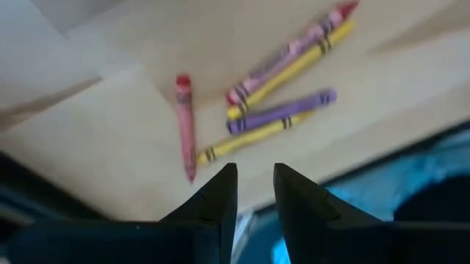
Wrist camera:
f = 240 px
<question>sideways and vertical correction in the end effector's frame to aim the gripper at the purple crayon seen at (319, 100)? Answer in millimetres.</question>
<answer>Right by 49 mm, then up by 20 mm.</answer>
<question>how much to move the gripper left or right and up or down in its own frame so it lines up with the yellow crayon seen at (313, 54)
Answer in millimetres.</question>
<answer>Right by 37 mm, then up by 52 mm.</answer>
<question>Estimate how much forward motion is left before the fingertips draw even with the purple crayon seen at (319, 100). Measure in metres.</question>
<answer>0.072 m.</answer>
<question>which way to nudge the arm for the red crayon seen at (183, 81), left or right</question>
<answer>Left.</answer>
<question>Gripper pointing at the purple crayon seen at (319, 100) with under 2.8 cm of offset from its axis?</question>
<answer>No.</answer>
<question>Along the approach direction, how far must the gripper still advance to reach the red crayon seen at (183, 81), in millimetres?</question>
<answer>46 mm.</answer>
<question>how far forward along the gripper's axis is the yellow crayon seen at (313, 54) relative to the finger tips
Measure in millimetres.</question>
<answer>55 mm.</answer>
